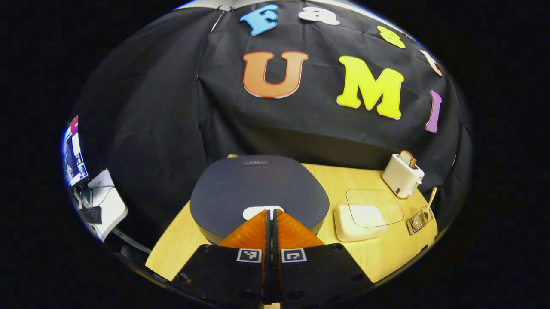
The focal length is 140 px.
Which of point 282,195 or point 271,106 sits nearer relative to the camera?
point 282,195

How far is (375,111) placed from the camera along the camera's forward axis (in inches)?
17.54

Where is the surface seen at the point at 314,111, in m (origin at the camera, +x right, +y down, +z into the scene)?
(0.174, -0.221, 0.548)

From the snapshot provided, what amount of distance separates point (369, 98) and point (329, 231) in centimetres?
59.0

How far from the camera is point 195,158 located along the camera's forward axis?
72.7cm

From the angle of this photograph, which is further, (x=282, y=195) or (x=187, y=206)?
(x=187, y=206)

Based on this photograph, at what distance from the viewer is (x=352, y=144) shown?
1.859 feet

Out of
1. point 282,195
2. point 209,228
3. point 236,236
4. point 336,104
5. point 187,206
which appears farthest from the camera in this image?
point 336,104

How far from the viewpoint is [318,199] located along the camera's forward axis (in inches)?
7.38

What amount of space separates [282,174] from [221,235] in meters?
0.16

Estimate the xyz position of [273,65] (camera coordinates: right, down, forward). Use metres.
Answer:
(-0.002, -0.482, 0.502)

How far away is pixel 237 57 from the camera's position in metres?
0.51

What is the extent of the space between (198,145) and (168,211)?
1.888 ft

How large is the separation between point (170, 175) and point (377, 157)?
1161 millimetres

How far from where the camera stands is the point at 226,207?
0.17m

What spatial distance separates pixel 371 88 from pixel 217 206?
0.68 m

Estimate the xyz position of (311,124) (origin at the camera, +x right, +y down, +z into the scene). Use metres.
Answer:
(0.164, -0.160, 0.575)

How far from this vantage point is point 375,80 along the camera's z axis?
14.46 inches

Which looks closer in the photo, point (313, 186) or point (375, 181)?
point (313, 186)

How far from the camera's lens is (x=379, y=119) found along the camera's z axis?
456 millimetres

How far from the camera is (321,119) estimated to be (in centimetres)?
55.6

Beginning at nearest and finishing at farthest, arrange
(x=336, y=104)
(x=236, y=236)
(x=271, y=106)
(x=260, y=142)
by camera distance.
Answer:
(x=236, y=236) → (x=336, y=104) → (x=271, y=106) → (x=260, y=142)

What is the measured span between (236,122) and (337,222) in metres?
0.65
